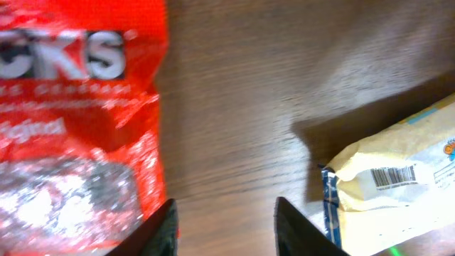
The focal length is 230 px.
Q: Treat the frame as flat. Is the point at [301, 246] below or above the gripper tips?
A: below
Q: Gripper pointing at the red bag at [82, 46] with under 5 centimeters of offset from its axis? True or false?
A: false
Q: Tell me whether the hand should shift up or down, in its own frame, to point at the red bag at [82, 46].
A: up
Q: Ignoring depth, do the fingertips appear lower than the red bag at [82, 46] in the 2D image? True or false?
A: true
